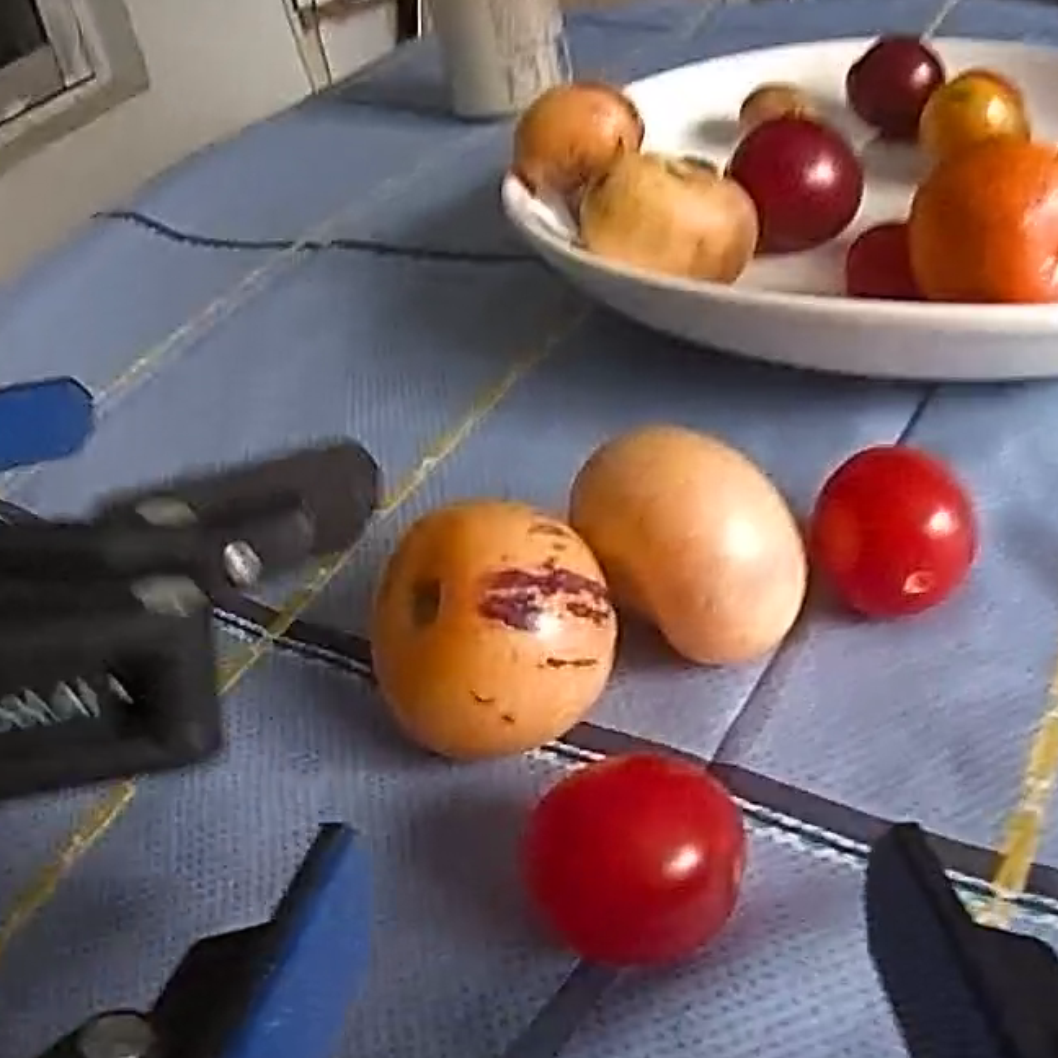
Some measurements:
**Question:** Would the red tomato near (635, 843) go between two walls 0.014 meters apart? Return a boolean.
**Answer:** false

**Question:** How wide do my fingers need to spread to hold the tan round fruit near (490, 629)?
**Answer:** 0.041 meters

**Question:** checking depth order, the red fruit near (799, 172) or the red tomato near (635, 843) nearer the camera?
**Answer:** the red tomato

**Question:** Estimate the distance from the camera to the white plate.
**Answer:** 0.205 meters

